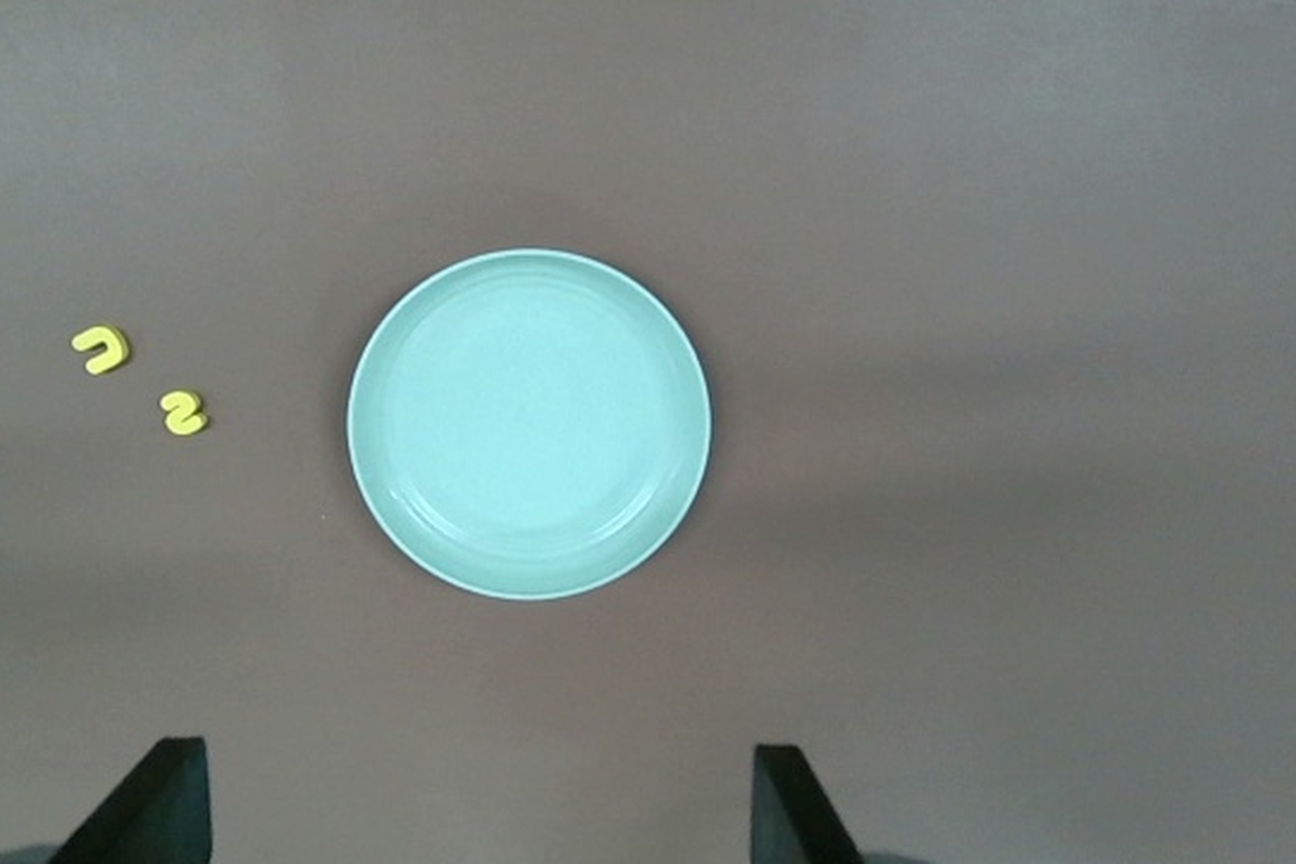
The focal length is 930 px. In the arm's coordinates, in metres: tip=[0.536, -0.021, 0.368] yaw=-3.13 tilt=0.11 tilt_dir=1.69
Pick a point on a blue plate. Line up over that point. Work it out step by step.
Blue plate: at (531, 423)
Where the gripper would land: (516, 388)
Gap right in the image ≈ 0.008 m
Gap up in the image ≈ -0.020 m
Image right, in the arm's axes = (cos(yaw), sin(yaw)) = (cos(-3.13), sin(-3.13)) = (-1.000, -0.012)
Image up, in the arm's axes = (-sin(yaw), cos(yaw)) = (0.012, -1.000)
Move = gap right * image right + gap up * image up = 0.008 * (-1.000, -0.012) + (-0.020) * (0.012, -1.000) = (-0.008, 0.020) m
New position = tip + move = (0.536, -0.021) + (-0.008, 0.020) = (0.528, -0.001) m
Distance to move = sqrt((-0.008)^2 + 0.020^2) = 0.022 m
Lined up to begin with (within 0.02 m)? 0.022 >= 0.02, so no
